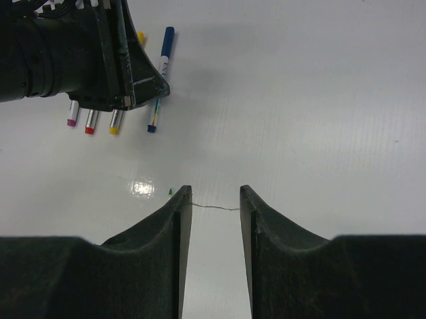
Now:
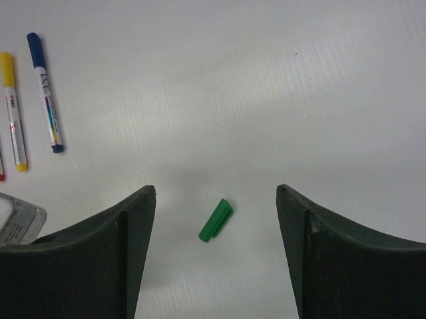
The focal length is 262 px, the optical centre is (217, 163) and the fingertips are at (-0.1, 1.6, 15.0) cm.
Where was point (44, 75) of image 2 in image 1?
[166, 64]
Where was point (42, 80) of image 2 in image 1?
[163, 68]
